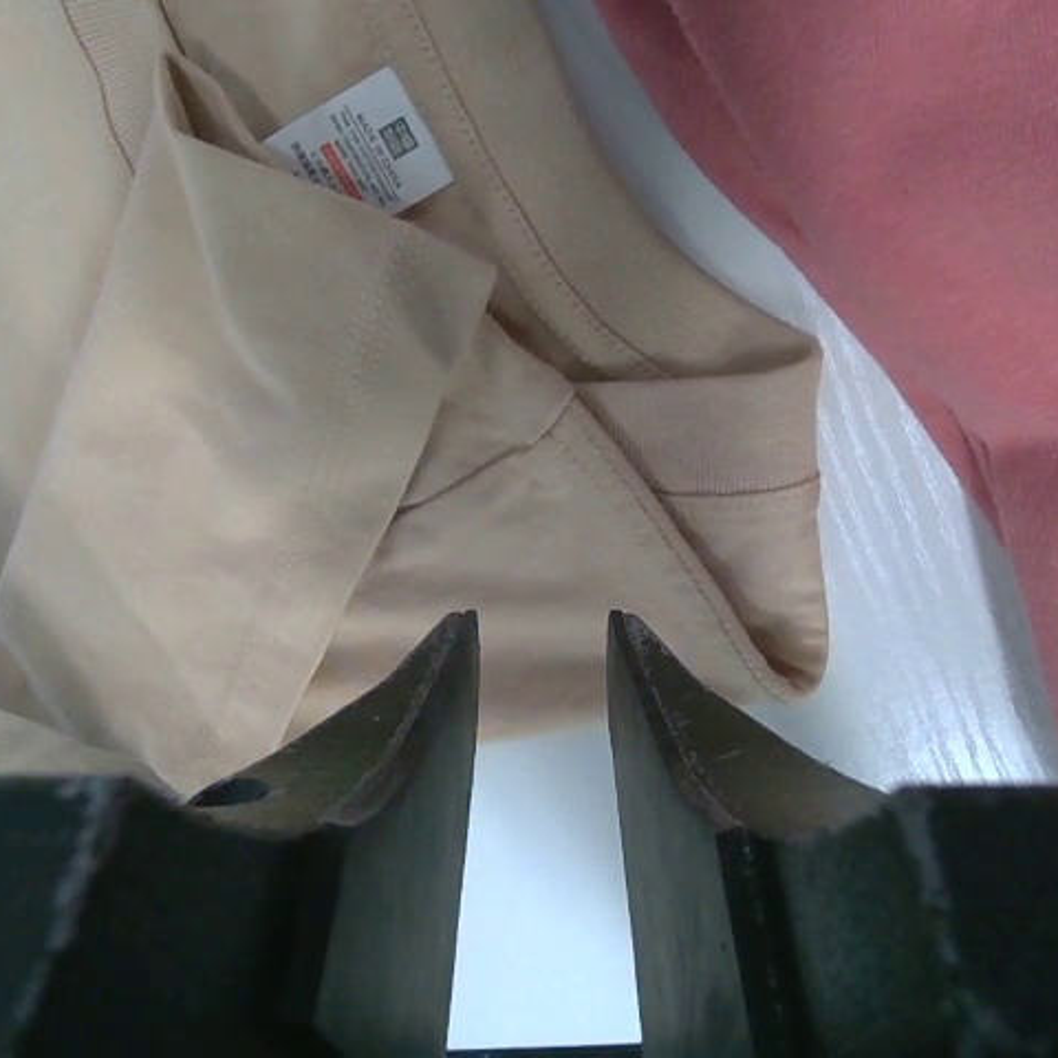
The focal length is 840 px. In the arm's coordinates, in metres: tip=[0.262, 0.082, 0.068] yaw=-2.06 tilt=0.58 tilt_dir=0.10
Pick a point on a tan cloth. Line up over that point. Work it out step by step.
Tan cloth: pixel (344, 424)
Going straight down, the gripper lands at: (609, 519)
Gap right in the image ≈ -0.062 m
Gap up in the image ≈ 0.018 m
Image right, in the arm's axes = (cos(yaw), sin(yaw)) = (cos(-2.06), sin(-2.06)) = (-0.470, -0.883)
Image up, in the arm's axes = (-sin(yaw), cos(yaw)) = (0.883, -0.470)
Move = gap right × image right + gap up × image up = -0.062 × (-0.470, -0.883) + 0.018 × (0.883, -0.470) = (0.045, 0.046) m
Goal = tip + move = (0.262, 0.082) + (0.045, 0.046) = (0.307, 0.128) m
Distance to move = √(0.045² + 0.046²) = 0.064 m
Lined up already (within 0.02 m)? 0.064 ≥ 0.02, so no
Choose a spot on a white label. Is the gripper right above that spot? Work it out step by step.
White label: pixel (364, 144)
Going straight down, the gripper lands at: (609, 519)
Gap right in the image ≈ -0.054 m
Gap up in the image ≈ 0.076 m
Image right, in the arm's axes = (cos(yaw), sin(yaw)) = (cos(-2.06), sin(-2.06)) = (-0.470, -0.883)
Image up, in the arm's axes = (-sin(yaw), cos(yaw)) = (0.883, -0.470)
Move = gap right × image right + gap up × image up = -0.054 × (-0.470, -0.883) + 0.076 × (0.883, -0.470) = (0.092, 0.012) m
Goal = tip + move = (0.262, 0.082) + (0.092, 0.012) = (0.354, 0.094) m
Distance to move = √(0.092² + 0.012²) = 0.093 m
Lined up (within 0.02 m)? 0.093 ≥ 0.02, so no
